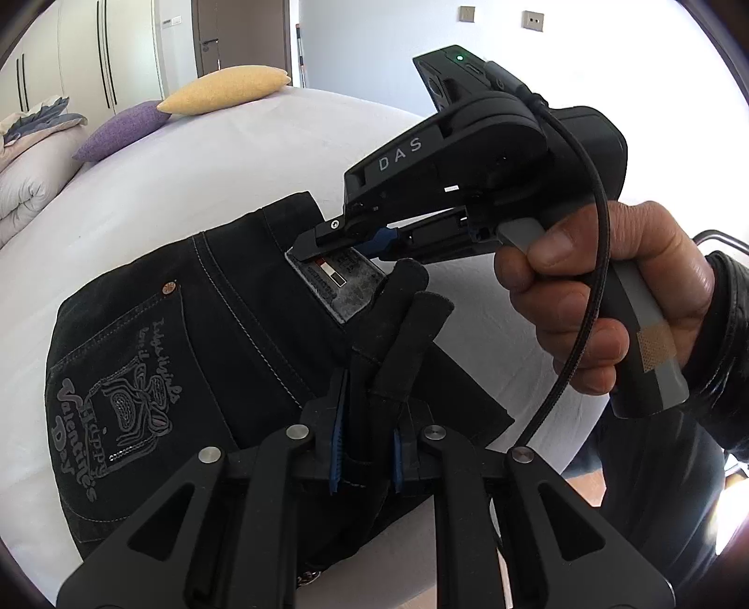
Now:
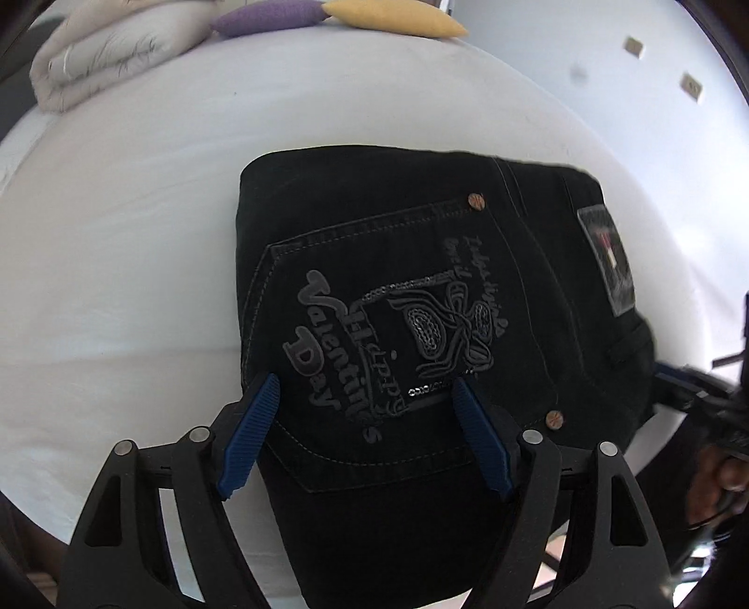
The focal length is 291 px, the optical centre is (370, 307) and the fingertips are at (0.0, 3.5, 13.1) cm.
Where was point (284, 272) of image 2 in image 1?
[53, 383]
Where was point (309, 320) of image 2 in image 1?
[62, 411]
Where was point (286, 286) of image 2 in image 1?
[54, 392]
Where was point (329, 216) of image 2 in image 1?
[78, 340]
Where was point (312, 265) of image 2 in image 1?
[66, 375]
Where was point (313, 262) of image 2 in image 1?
[67, 373]
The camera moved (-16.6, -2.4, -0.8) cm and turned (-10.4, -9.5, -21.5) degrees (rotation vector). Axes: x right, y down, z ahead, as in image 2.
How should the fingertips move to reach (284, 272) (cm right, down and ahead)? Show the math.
In image 1: (53, 383)
Lens distortion: too large to triangulate
Depth by eye ≈ 14.2 cm
Right of the camera = (x - centre x) · depth / focal length = (284 - 370) · 14.2 / 291 = -4.2 cm
Down from the camera = (y - centre y) · depth / focal length = (272 - 307) · 14.2 / 291 = -1.7 cm
Offset = (right, down, depth) - fingertips = (-4.2, -1.7, 14.2) - (0.0, 3.5, 13.1) = (-4.2, -5.2, 1.1) cm
Would the fingertips close on that exact spot? no
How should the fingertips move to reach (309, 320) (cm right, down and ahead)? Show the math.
In image 1: (62, 411)
Lens distortion: too large to triangulate
Depth by eye ≈ 13.3 cm
Right of the camera = (x - centre x) · depth / focal length = (309 - 370) · 13.3 / 291 = -2.8 cm
Down from the camera = (y - centre y) · depth / focal length = (320 - 307) · 13.3 / 291 = 0.6 cm
Offset = (right, down, depth) - fingertips = (-2.8, 0.6, 13.3) - (0.0, 3.5, 13.1) = (-2.8, -2.9, 0.2) cm
Would the fingertips close on that exact spot? no
